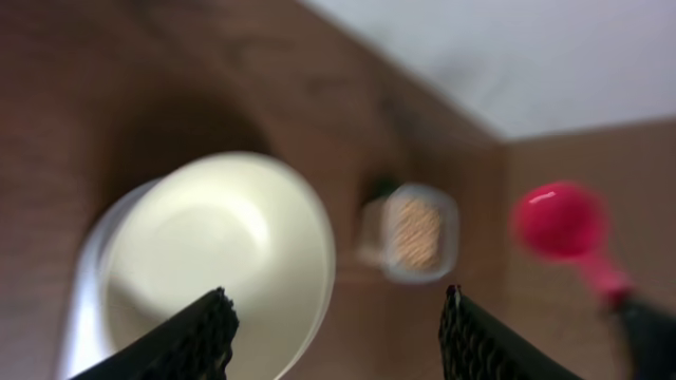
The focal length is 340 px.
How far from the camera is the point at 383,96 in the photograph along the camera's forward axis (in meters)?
0.533

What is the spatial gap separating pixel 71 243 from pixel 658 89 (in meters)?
0.860

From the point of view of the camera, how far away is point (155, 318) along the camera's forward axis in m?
0.253

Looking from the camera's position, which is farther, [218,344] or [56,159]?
[56,159]

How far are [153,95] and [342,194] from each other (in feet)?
0.816

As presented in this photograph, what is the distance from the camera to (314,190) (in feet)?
1.385

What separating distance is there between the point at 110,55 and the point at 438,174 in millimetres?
537

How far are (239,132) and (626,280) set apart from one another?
2.677ft

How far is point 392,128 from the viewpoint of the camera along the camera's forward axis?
1.796 feet

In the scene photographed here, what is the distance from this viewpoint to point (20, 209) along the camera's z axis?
23.0 centimetres

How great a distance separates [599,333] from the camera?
684 millimetres

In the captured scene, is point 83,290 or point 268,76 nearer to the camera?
point 83,290

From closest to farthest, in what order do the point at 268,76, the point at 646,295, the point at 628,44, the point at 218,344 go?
1. the point at 218,344
2. the point at 268,76
3. the point at 628,44
4. the point at 646,295

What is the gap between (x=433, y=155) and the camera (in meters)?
0.642

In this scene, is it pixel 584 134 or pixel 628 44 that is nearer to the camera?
pixel 628 44

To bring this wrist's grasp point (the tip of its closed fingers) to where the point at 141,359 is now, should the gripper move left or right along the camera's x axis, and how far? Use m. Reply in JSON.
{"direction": "left", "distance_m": 0.033}

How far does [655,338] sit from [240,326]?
32.3cm

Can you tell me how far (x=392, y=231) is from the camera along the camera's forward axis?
0.412 m

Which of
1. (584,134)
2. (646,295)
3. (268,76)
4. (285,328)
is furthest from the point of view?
(584,134)

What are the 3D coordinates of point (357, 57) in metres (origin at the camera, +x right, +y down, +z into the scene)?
(0.023, -0.191, 0.491)

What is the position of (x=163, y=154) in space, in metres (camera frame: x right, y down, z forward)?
(-0.155, -0.031, 0.296)

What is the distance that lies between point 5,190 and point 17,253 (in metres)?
0.043

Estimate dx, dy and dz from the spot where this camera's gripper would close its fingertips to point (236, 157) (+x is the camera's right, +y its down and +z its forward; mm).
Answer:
(-70, -56, 135)

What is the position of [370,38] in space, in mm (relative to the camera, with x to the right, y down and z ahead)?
(42, -223, 499)

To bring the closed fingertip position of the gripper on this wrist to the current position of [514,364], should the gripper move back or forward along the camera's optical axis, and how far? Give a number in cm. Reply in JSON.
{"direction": "back", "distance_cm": 3.5}

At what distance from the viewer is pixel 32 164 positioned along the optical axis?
23.5 cm

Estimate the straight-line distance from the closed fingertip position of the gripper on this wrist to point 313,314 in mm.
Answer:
199
